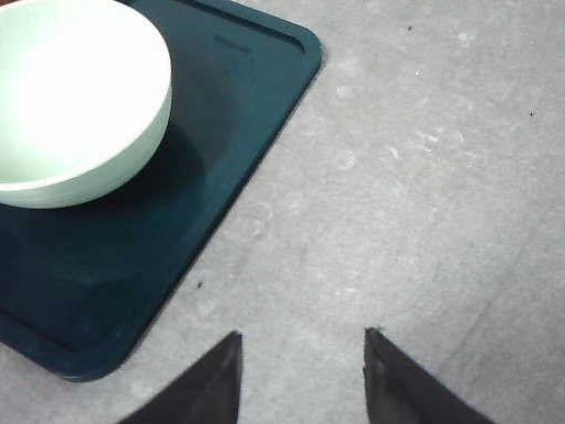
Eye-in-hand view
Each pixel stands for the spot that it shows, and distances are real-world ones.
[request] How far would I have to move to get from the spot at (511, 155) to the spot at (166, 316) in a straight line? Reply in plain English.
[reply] Measured in 3D, the distance from the spot at (511, 155) to the spot at (166, 316) is 0.228 m.
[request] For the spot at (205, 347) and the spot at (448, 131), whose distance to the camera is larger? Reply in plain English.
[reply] Between the spot at (205, 347) and the spot at (448, 131), the one lying at greater depth is the spot at (448, 131).
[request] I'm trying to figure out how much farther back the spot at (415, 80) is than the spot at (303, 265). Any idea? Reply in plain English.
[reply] Measured from the camera, the spot at (415, 80) sits behind the spot at (303, 265) by 0.063 m.
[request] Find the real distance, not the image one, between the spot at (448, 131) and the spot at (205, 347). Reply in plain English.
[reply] The segment joining the spot at (448, 131) and the spot at (205, 347) has a length of 0.200 m.
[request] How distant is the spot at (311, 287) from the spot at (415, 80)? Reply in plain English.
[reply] Between the spot at (415, 80) and the spot at (311, 287), the distance is 0.166 m.
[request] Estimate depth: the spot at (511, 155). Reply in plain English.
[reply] In camera coordinates, the spot at (511, 155) has a depth of 0.307 m.
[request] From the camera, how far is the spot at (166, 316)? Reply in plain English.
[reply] Measured from the camera, the spot at (166, 316) is 0.265 m away.
